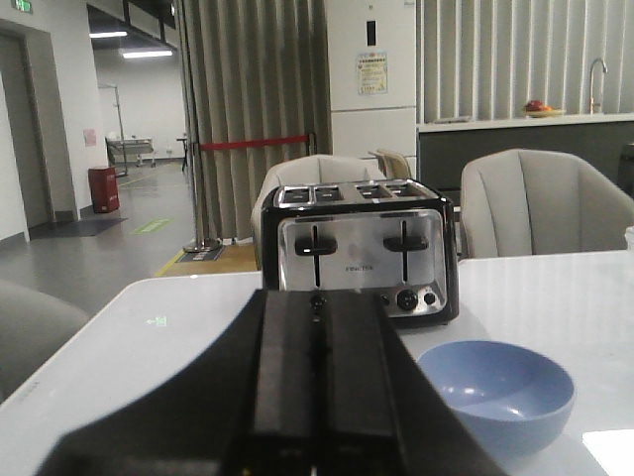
depth to the spot at pixel column 525, row 175 (cm): 145
lens-to-spot at pixel column 535, row 244 distance (cm): 141
farther object (the spot at pixel column 475, row 237 | the spot at pixel column 279, row 353): spot at pixel column 475, row 237
